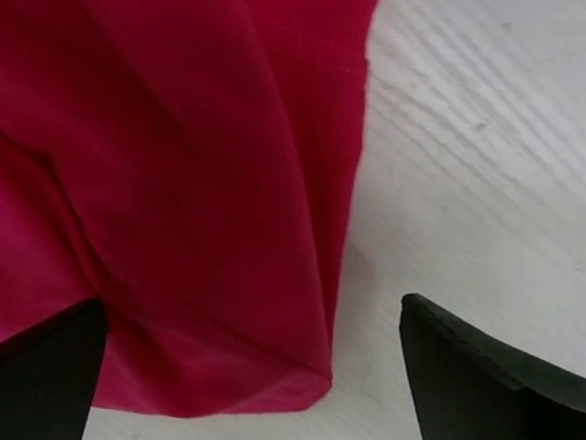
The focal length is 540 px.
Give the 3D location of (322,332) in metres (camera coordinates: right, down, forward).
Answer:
(0.009, 0.035, 0.165)

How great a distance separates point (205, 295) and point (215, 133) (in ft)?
0.16

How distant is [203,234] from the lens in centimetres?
15.9

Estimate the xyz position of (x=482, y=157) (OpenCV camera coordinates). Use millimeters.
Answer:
(56, -18, 160)

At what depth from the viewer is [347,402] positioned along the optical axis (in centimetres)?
17.7

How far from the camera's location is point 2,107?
0.15 m

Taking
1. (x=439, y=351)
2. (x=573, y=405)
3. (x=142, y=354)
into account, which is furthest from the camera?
(x=142, y=354)

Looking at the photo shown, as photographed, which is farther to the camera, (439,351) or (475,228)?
(475,228)

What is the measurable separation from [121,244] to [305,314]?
59mm

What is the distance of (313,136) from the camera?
6.15 inches

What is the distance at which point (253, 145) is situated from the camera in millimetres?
151

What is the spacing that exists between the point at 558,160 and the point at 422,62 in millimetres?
49

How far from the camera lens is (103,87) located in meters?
0.15

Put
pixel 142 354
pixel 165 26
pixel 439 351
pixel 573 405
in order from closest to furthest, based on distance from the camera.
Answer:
pixel 573 405
pixel 439 351
pixel 165 26
pixel 142 354

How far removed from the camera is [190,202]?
157 millimetres

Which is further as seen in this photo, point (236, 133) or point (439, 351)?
point (236, 133)

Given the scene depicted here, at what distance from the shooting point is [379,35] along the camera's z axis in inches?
6.08

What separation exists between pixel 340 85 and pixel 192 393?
105mm

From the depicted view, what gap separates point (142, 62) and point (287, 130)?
0.04m

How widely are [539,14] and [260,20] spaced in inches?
3.05

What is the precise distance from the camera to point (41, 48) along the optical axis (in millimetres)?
149

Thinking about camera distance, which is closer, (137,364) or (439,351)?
(439,351)

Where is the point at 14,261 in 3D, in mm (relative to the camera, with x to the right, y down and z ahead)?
(-85, 13, 159)
